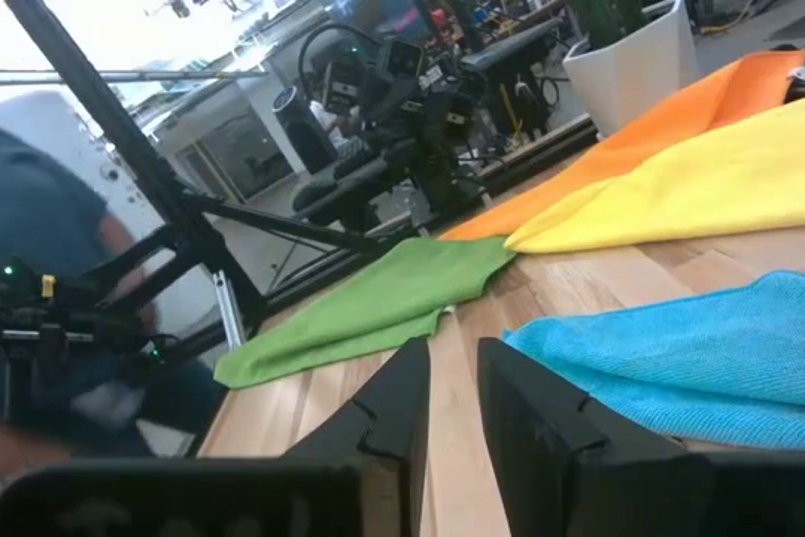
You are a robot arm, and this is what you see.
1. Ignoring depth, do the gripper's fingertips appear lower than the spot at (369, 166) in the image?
yes
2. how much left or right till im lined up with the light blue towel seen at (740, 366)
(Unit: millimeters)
175 to the right
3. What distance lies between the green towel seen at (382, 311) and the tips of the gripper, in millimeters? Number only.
430
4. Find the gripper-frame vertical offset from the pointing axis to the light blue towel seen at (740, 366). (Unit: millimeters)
88 down
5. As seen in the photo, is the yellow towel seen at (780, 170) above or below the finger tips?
above
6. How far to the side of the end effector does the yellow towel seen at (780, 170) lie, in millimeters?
297 to the right
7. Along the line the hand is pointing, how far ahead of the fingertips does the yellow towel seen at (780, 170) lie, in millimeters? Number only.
303
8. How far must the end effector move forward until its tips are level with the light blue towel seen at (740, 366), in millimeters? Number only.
136
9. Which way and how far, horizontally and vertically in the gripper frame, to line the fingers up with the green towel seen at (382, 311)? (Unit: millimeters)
36 to the left, 174 down
